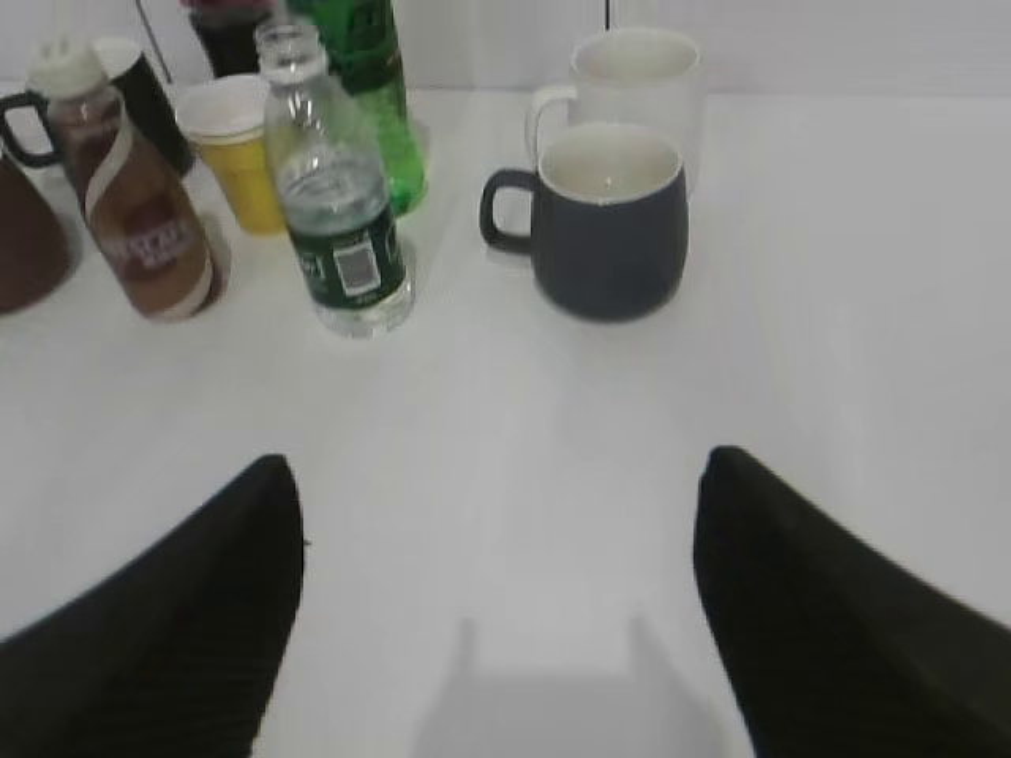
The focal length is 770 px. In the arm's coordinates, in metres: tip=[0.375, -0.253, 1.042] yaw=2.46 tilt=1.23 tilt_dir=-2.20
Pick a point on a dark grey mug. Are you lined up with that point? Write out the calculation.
Dark grey mug: pixel (605, 243)
Going straight down, the gripper lands: below the image
Gap right in the image ≈ 0.038 m
Gap up in the image ≈ 0.245 m
Image right, in the arm's axes = (cos(yaw), sin(yaw)) = (cos(2.46), sin(2.46)) = (-0.777, 0.630)
Image up, in the arm's axes = (-sin(yaw), cos(yaw)) = (-0.630, -0.777)
Move = gap right * image right + gap up * image up = 0.038 * (-0.777, 0.630) + 0.245 * (-0.630, -0.777) = (-0.184, -0.166) m
Goal = tip + move = (0.375, -0.253) + (-0.184, -0.166) = (0.191, -0.419) m
Length of the move = sqrt((-0.184)^2 + (-0.166)^2) = 0.248 m
Lined up (within 0.02 m)? 0.248 >= 0.02, so no
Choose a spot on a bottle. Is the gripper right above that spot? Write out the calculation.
Bottle: pixel (324, 158)
Going straight down, the gripper lands: below the image
Gap right in the image ≈ -0.090 m
Gap up in the image ≈ 0.260 m
Image right, in the arm's axes = (cos(yaw), sin(yaw)) = (cos(2.46), sin(2.46)) = (-0.777, 0.630)
Image up, in the arm's axes = (-sin(yaw), cos(yaw)) = (-0.630, -0.777)
Move = gap right * image right + gap up * image up = -0.090 * (-0.777, 0.630) + 0.260 * (-0.630, -0.777) = (-0.094, -0.259) m
Goal = tip + move = (0.375, -0.253) + (-0.094, -0.259) = (0.281, -0.512) m
Length of the move = sqrt((-0.094)^2 + (-0.259)^2) = 0.276 m
Lined up (within 0.02 m)? 0.276 >= 0.02, so no
